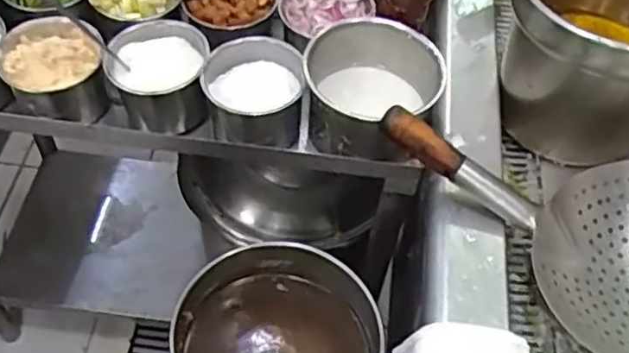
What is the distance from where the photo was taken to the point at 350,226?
3.366ft

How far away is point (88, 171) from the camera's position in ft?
5.10

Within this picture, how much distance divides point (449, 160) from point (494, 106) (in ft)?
0.53

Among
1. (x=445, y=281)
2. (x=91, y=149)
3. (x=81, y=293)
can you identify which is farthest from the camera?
(x=91, y=149)

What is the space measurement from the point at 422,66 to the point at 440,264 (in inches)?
10.40

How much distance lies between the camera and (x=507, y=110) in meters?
0.84

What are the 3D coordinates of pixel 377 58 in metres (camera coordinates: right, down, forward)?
(0.077, -0.145, 0.851)

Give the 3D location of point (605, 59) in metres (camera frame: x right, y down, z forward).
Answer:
(0.300, -0.120, 0.722)

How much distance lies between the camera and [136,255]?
4.579 feet

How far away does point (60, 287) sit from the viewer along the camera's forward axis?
1.31m

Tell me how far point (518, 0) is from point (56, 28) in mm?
541

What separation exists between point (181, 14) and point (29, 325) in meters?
0.92

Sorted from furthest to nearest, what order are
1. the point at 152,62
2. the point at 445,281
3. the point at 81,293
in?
the point at 81,293 → the point at 152,62 → the point at 445,281

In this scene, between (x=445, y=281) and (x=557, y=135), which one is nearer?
(x=445, y=281)

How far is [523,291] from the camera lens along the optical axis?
2.400 ft

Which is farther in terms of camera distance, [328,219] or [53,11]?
[328,219]

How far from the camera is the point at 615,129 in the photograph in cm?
79.3

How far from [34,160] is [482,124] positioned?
1261mm

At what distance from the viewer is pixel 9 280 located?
4.392 ft

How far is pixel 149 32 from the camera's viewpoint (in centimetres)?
83.9

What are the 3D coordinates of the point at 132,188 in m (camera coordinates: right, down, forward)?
(-0.400, 0.027, 1.502)

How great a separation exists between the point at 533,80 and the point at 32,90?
59.6 cm

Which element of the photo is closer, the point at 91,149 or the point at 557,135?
the point at 557,135
